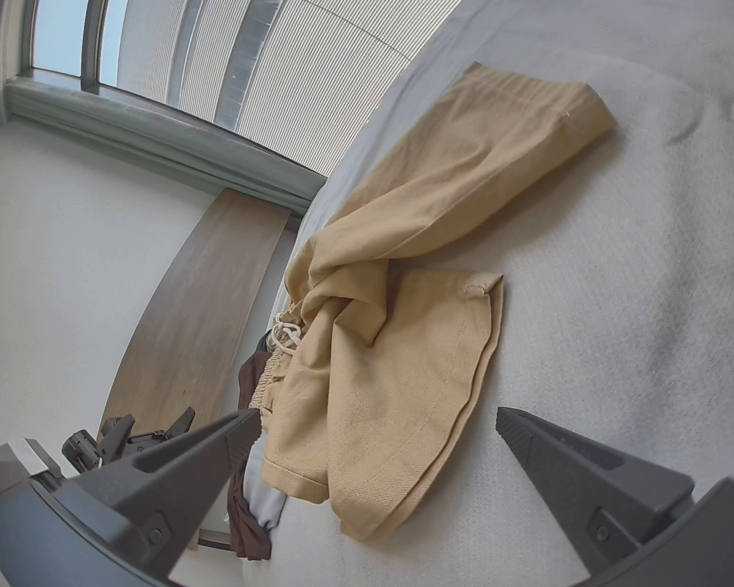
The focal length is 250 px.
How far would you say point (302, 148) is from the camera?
1135 mm

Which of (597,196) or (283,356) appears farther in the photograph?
(283,356)

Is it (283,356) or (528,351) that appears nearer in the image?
(528,351)

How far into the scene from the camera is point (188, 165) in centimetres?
104.0

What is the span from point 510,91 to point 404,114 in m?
0.290

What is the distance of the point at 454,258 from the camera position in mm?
158

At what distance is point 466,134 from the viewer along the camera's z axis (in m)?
0.178

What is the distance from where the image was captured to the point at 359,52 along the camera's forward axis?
2.513 ft

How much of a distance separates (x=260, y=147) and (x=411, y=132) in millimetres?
1203

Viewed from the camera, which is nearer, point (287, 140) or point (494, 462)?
point (494, 462)

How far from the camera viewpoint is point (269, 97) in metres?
0.937

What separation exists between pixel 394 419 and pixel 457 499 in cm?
5.6

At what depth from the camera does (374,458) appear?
121 millimetres

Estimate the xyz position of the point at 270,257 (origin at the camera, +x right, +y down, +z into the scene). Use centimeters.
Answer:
(-44.9, -16.5, 113.4)

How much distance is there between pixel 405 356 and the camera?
0.170 meters

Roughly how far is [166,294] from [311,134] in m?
0.952

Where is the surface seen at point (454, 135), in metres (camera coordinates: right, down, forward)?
(0.077, -0.139, 0.193)

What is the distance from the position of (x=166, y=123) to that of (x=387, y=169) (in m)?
1.326

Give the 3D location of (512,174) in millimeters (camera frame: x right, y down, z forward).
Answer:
(69, -56, 103)

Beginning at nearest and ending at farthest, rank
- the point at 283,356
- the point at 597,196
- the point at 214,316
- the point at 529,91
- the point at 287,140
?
the point at 597,196 < the point at 529,91 < the point at 283,356 < the point at 214,316 < the point at 287,140

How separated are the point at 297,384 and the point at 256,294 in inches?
36.97

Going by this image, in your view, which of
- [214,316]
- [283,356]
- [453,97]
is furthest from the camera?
[214,316]

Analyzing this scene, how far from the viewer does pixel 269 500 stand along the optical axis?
0.959 ft
